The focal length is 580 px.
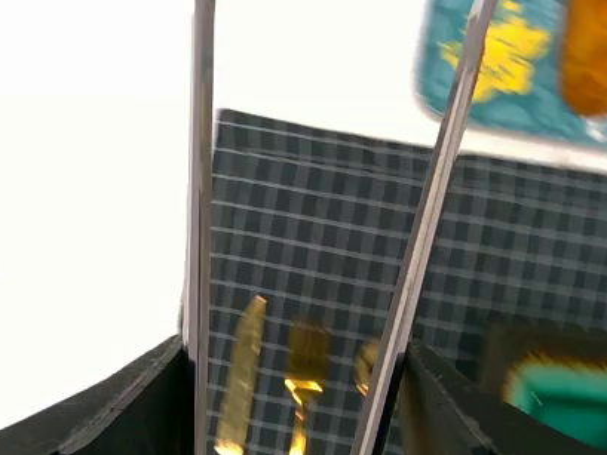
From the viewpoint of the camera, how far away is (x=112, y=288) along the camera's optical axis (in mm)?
377

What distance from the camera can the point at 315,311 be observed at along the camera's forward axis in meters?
0.37

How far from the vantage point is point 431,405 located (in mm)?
101

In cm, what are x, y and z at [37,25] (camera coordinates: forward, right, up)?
(38.5, -16.9, 12.8)

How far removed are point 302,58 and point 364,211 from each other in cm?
10.4

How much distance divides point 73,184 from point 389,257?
0.684ft

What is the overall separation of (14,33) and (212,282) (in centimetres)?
20.4

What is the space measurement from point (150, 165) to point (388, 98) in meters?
0.16

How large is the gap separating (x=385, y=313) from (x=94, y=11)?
0.27m

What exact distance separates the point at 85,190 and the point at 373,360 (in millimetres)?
214

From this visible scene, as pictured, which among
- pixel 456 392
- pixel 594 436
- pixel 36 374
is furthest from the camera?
pixel 36 374

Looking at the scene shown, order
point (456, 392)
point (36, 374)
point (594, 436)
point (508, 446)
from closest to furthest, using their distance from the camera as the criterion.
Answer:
point (508, 446) < point (456, 392) < point (594, 436) < point (36, 374)

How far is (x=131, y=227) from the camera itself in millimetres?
378

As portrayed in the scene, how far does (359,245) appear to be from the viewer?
14.53 inches

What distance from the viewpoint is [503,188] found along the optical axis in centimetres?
36.6

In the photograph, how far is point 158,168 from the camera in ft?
1.24

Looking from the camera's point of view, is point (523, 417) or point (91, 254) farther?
point (91, 254)

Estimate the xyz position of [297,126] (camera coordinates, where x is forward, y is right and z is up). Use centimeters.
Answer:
(37.4, -0.3, 6.3)

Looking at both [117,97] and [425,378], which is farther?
[117,97]

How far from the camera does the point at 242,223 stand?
0.37m

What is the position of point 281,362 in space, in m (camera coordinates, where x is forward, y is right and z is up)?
(0.370, -0.014, -0.087)

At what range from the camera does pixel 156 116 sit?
380mm

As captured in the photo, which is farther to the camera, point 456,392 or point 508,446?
point 456,392
